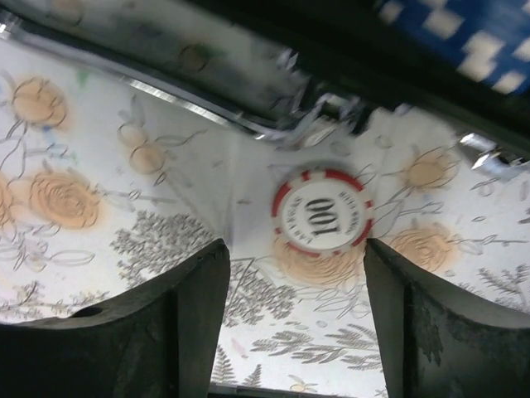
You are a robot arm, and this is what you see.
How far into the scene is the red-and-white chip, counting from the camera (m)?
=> Close to 0.142 m.
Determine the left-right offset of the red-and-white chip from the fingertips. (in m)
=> Approximately 0.009 m to the right.
